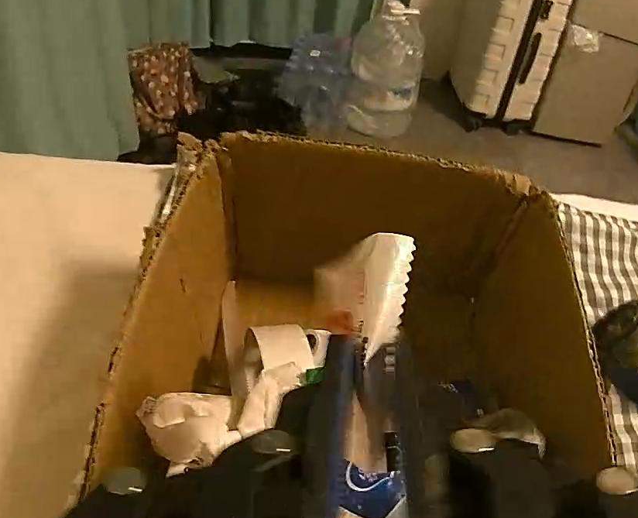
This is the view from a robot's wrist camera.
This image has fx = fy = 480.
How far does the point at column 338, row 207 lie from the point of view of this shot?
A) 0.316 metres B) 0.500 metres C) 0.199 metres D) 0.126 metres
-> A
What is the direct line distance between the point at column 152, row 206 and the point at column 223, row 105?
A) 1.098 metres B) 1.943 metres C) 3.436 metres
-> A
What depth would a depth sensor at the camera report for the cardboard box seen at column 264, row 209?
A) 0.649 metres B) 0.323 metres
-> B
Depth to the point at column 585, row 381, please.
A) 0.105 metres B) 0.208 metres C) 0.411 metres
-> B
